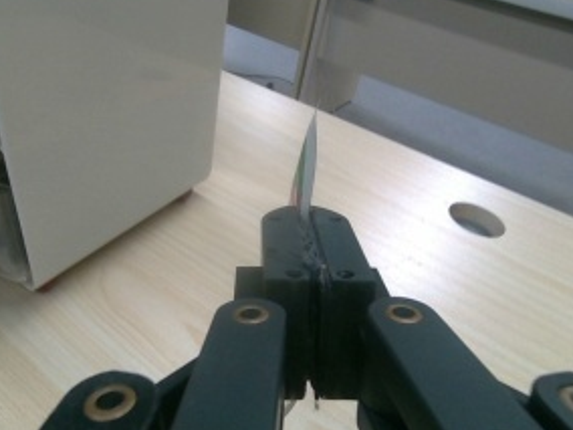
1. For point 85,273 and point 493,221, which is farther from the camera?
Point 493,221
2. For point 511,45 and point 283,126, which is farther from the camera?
Point 511,45
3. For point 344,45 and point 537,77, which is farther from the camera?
Point 344,45
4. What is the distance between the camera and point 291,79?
2.00 m
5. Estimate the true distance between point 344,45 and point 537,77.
0.62 m
